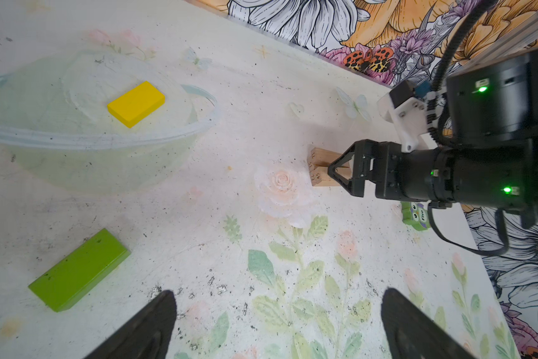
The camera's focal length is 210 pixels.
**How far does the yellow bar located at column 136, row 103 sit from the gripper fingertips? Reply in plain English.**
About 0.293 metres from the yellow bar located at column 136, row 103.

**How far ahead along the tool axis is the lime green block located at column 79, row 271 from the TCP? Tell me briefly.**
That'd be 0.072 metres.

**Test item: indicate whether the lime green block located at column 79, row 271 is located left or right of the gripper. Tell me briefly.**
Left, as far as I can tell.

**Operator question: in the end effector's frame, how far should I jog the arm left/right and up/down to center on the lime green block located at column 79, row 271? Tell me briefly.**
Go 0.172 metres to the left and 0.059 metres down.

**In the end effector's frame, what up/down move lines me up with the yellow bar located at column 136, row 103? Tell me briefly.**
Shift 0.050 metres up.

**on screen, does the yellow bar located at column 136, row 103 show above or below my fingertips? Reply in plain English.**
The yellow bar located at column 136, row 103 appears above the fingertips in the shot.

